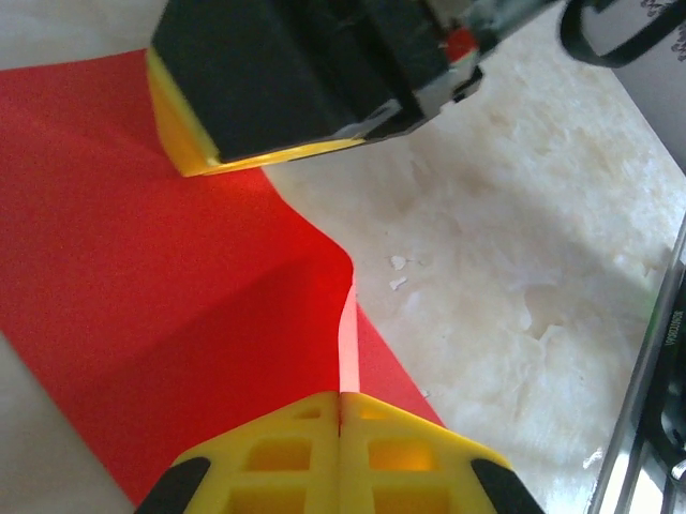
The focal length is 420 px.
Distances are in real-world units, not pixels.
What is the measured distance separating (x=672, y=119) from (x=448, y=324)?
48.7 cm

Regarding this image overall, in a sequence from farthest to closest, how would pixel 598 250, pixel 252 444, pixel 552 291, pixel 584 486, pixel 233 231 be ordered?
pixel 598 250 > pixel 552 291 > pixel 584 486 > pixel 233 231 > pixel 252 444

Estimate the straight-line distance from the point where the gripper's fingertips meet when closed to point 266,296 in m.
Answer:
0.06

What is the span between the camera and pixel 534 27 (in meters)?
0.37

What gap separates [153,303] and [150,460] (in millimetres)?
44

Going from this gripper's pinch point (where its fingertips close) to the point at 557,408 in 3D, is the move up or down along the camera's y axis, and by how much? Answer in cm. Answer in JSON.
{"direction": "down", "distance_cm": 3.9}

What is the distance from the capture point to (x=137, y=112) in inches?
5.81

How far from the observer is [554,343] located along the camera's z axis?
22.6cm

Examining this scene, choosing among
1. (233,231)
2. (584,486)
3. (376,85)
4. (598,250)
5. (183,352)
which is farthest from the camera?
(598,250)

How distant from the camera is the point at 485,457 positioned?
2.54 inches

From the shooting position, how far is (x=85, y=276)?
122 mm

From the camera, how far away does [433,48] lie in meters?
0.08

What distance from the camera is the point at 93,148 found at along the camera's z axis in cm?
13.6

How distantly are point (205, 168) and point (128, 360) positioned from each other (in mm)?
59

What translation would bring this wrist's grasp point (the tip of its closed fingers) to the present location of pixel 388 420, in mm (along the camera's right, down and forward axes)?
(9, -5, -17)

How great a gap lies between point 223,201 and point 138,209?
0.03 meters

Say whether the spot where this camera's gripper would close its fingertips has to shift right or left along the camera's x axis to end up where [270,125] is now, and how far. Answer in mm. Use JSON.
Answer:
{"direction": "left", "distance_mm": 17}

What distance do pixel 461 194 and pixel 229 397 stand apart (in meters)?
0.16

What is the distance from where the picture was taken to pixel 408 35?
81mm

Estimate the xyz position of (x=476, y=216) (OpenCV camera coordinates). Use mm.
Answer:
(76, -24, 229)

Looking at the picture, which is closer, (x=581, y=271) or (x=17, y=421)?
(x=17, y=421)

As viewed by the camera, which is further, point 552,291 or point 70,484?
point 552,291

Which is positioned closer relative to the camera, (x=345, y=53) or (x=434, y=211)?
(x=345, y=53)

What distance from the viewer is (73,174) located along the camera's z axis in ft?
0.43

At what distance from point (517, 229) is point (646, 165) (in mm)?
257

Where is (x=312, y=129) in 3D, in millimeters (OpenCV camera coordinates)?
(-6, -32, 102)

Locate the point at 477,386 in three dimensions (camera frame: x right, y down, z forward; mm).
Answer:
(63, 55, 186)
